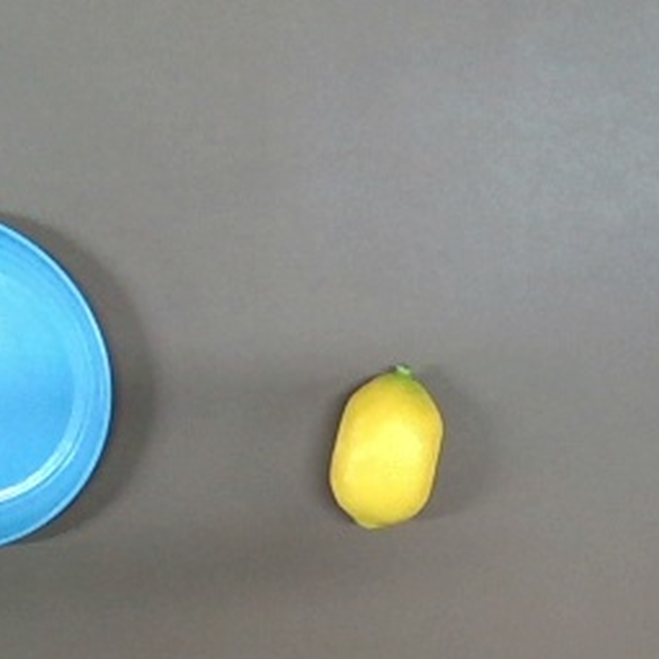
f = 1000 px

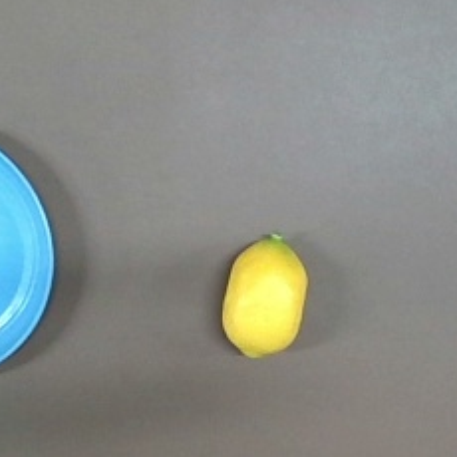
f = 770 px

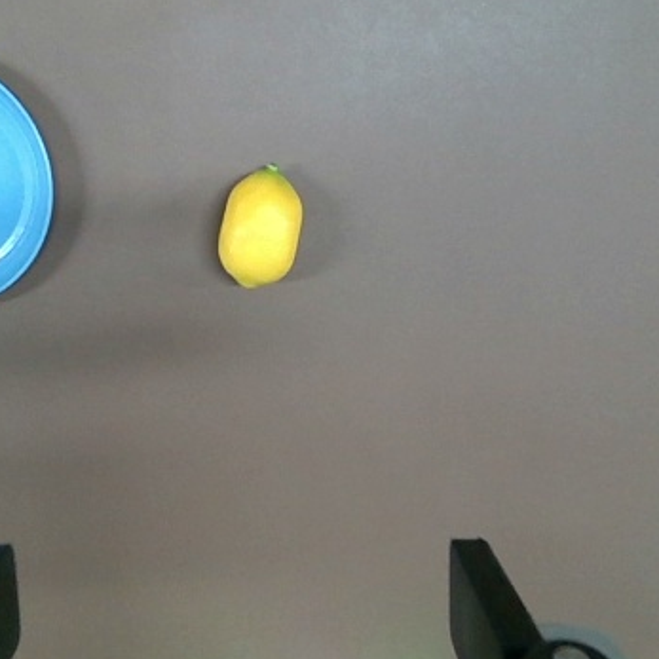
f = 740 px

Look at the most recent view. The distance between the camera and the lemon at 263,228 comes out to 0.506m.
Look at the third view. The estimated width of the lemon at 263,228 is 0.058m.
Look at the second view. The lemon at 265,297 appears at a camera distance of 0.526m.
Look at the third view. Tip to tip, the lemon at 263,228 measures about 0.091m.
